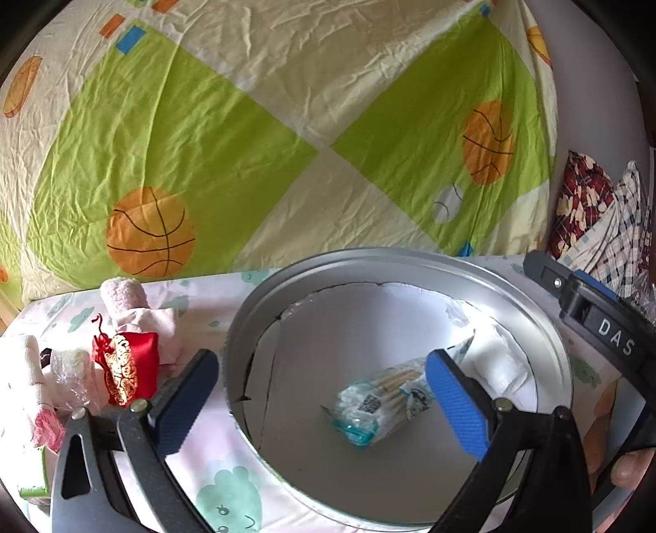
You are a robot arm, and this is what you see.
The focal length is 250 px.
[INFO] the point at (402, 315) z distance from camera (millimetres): 266
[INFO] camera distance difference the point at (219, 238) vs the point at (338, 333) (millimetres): 85
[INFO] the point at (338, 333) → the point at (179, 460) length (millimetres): 187
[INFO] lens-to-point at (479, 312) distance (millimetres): 247
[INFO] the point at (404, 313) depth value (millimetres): 269
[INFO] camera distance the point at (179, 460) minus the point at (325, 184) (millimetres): -199
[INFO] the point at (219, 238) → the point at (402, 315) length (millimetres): 259
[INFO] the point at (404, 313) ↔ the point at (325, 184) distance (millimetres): 197
